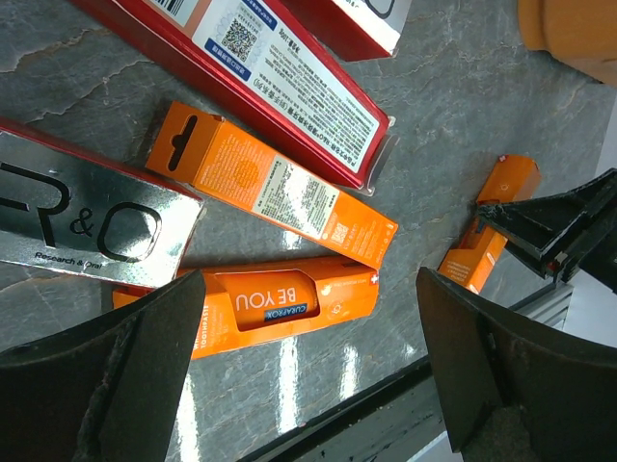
For alignment with the silver carton @ x=82, y=217, is a left correction of the hand required? Answer: Yes.
how far away is the bright orange toothpaste carton @ x=468, y=265 from the camera in this shot
Measure in inches. Answer: The camera sees the bright orange toothpaste carton @ x=468, y=265 at a depth of 14.8 inches.
I'd like the distance from the camera to the silver carton @ x=82, y=217. Measure in inches. Answer: The camera is separated from the silver carton @ x=82, y=217 by 5.8 inches.
